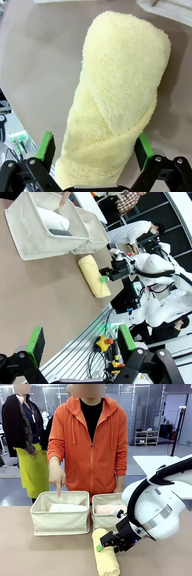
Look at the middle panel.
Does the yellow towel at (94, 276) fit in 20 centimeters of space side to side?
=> Yes
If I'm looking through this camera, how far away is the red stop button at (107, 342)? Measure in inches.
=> 32.1 inches
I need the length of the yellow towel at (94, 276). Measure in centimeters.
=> 21.7 centimeters
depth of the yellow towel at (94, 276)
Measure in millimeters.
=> 687 millimeters
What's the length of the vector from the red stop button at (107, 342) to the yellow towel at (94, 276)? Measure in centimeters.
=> 40.9 centimeters
